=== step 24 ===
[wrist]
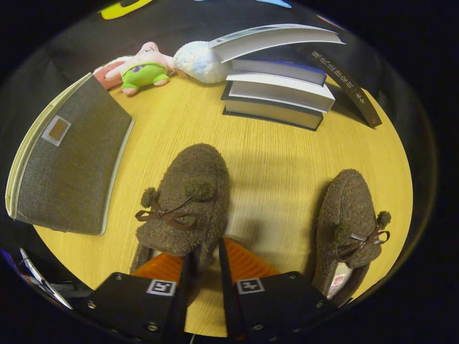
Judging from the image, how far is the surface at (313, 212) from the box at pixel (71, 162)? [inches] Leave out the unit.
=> 13.0
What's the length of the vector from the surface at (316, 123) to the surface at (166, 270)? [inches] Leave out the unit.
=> 10.8
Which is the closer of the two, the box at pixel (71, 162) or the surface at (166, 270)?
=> surface at (166, 270)
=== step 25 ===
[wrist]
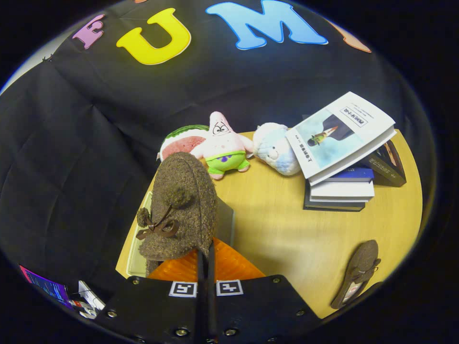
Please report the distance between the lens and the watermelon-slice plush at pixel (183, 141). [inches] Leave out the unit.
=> 22.7
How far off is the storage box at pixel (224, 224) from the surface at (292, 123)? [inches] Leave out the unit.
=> 21.7
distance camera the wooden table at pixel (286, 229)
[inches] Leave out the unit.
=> 13.9
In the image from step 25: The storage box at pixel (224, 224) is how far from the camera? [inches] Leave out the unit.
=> 14.1
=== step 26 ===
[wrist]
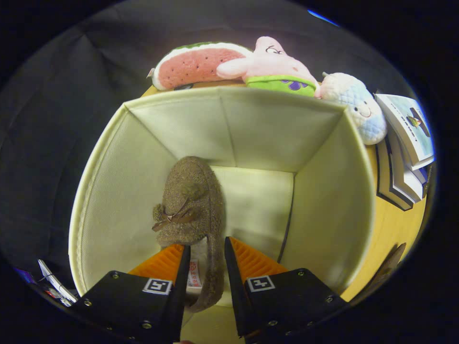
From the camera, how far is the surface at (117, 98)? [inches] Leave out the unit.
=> 22.7
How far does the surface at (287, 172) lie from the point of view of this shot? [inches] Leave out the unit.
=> 9.2
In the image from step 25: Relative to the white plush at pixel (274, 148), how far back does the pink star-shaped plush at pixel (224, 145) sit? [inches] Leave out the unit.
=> 2.5
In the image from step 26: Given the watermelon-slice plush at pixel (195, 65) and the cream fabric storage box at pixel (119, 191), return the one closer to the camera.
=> cream fabric storage box
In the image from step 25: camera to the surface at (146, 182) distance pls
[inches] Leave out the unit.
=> 40.7
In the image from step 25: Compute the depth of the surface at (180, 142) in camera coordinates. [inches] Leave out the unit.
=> 22.9
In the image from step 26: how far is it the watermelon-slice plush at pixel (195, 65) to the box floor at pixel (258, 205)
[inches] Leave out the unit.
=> 14.4
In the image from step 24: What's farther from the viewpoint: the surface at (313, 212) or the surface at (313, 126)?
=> surface at (313, 126)
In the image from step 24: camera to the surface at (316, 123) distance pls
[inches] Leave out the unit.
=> 8.3
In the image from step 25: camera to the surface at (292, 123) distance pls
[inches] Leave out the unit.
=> 24.6
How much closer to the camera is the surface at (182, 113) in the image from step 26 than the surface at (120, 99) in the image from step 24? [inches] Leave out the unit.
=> 8.7
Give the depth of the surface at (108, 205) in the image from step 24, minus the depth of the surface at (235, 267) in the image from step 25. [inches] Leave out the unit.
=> 4.4
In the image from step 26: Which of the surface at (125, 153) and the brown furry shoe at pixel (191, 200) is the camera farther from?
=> brown furry shoe at pixel (191, 200)
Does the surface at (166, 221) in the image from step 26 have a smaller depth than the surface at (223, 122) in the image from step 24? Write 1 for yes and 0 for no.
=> 1
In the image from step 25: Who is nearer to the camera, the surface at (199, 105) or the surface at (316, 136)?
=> surface at (316, 136)
